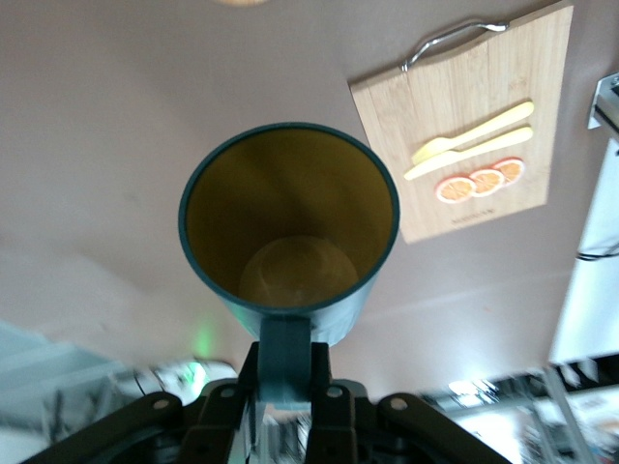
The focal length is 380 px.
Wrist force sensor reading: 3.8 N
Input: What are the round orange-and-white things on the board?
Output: They look like slices of orange or a similar citrus fruit.
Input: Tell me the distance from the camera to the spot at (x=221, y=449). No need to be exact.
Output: 9 cm.
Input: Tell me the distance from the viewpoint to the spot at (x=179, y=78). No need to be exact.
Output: 43 cm.
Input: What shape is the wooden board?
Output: The wooden board is roughly rectangular, with a wavy edge on the handle side.
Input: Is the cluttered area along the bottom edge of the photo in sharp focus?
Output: No, it's blurry.
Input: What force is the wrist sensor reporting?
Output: 3.8 N
